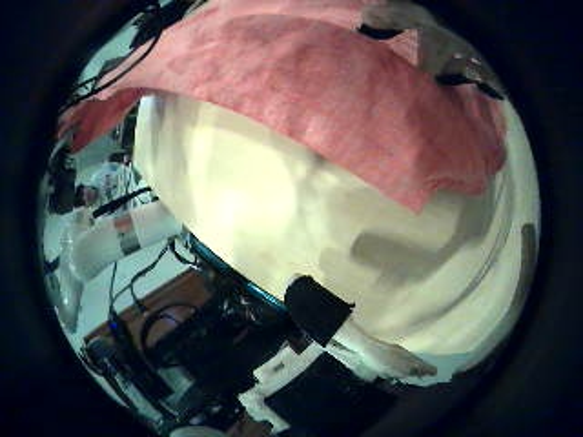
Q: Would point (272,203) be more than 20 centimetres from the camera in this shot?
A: No.
